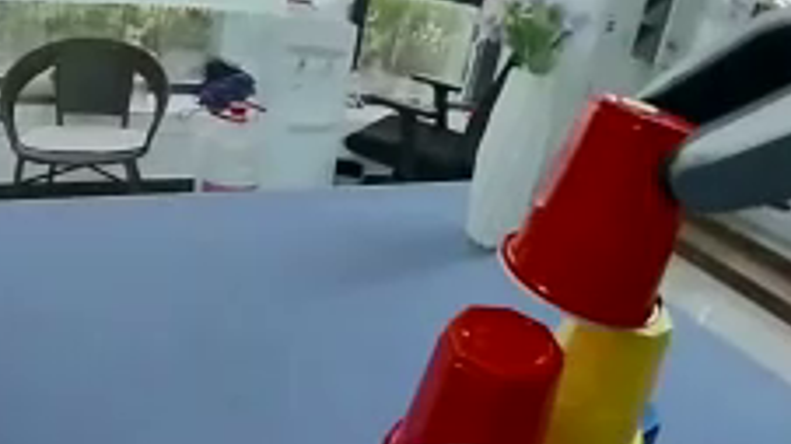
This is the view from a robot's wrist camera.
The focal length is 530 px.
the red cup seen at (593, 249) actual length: 84 mm
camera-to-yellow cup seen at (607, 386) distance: 237 mm
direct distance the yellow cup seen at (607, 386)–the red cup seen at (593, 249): 86 mm
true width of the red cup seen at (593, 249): 54 mm
